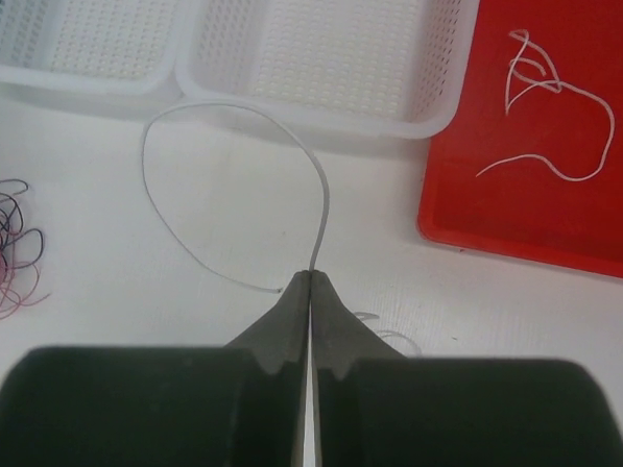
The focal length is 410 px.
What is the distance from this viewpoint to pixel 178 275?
1.508 feet

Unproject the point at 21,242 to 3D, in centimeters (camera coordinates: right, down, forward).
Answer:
(-34.8, 1.1, 48.3)

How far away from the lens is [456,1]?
1.291ft

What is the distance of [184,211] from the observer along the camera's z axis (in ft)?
1.55

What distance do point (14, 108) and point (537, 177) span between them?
637 mm

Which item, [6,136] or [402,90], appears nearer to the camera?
[402,90]

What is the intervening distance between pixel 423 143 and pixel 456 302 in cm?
18.1

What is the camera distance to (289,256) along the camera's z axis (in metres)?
0.45

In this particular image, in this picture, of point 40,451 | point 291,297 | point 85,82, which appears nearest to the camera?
point 40,451

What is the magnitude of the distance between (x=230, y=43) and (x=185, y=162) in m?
0.14

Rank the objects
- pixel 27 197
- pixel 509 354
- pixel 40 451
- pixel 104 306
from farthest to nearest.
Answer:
pixel 27 197 → pixel 104 306 → pixel 509 354 → pixel 40 451

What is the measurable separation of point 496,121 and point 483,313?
8.37 inches

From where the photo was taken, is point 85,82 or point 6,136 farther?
point 6,136

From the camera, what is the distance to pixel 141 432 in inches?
1.19

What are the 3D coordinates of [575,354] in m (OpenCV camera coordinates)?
(0.271, 0.125, 0.412)

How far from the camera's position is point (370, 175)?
461 millimetres

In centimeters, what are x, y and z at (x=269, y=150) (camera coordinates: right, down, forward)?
(-4.9, -9.7, 47.6)

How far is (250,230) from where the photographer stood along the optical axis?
46.2 centimetres

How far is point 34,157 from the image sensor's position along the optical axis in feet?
1.64

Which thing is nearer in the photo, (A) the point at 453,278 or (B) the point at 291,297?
(B) the point at 291,297

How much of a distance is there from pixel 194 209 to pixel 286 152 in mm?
125

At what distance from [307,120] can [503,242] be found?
8.15 inches

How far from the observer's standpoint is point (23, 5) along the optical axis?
0.49 m
